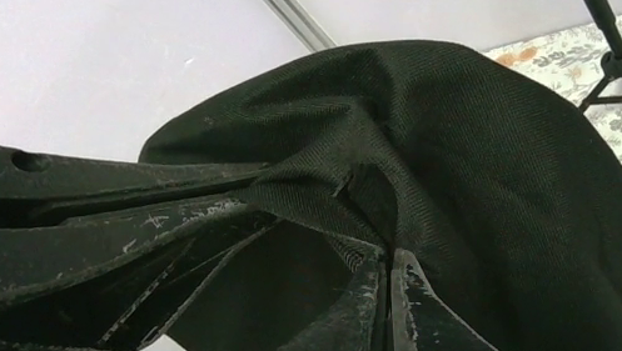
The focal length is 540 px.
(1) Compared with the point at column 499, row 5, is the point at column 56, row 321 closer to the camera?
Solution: yes
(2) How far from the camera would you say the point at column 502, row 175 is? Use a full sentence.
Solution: The point at column 502, row 175 is at a depth of 0.173 metres.
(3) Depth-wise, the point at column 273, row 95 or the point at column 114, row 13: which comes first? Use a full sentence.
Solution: Looking at the point at column 273, row 95 and the point at column 114, row 13, the camera sits closer to the point at column 273, row 95.
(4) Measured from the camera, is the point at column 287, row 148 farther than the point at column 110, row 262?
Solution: yes
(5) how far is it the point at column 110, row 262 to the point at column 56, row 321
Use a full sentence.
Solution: The segment joining the point at column 110, row 262 and the point at column 56, row 321 has a length of 0.027 metres.
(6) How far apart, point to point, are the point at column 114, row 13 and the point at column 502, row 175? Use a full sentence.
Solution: The distance of the point at column 114, row 13 from the point at column 502, row 175 is about 0.712 metres.
